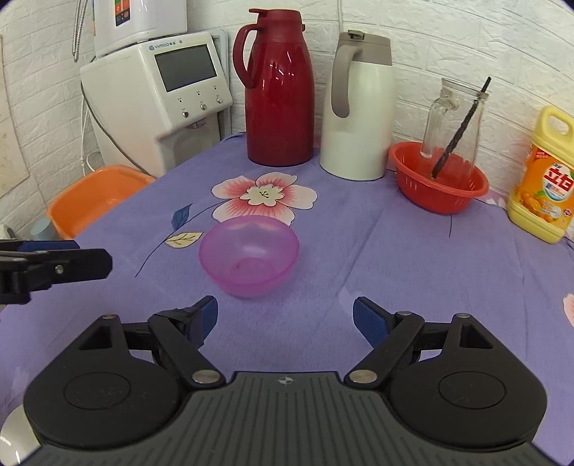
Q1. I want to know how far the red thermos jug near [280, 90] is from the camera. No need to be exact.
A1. 17 inches

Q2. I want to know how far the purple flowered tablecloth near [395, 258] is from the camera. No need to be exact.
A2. 12 inches

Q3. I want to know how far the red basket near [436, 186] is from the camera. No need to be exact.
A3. 13 inches

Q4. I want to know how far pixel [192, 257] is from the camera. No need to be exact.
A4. 12 inches

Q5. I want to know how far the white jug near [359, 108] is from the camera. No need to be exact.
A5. 15 inches

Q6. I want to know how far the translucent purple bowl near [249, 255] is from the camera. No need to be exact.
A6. 12 inches

